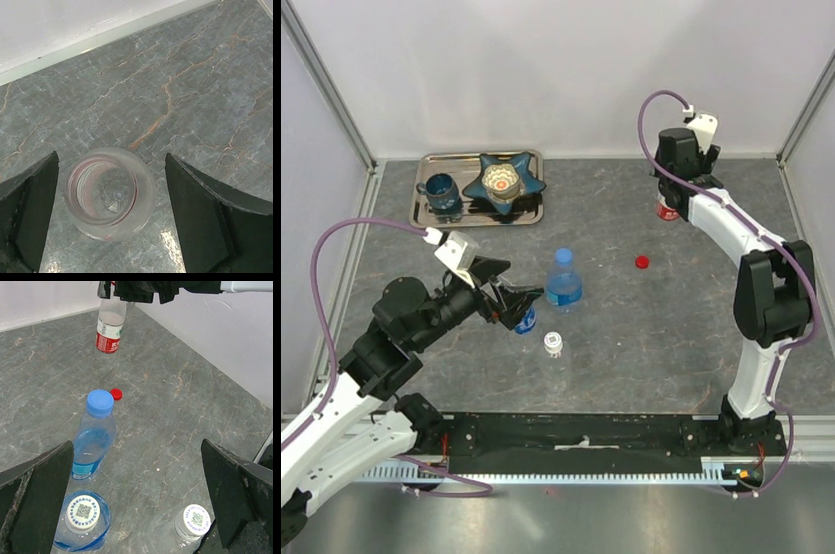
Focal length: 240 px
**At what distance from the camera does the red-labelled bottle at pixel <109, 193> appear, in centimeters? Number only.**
31.3

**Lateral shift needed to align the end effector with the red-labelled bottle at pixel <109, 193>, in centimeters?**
left by 0.5

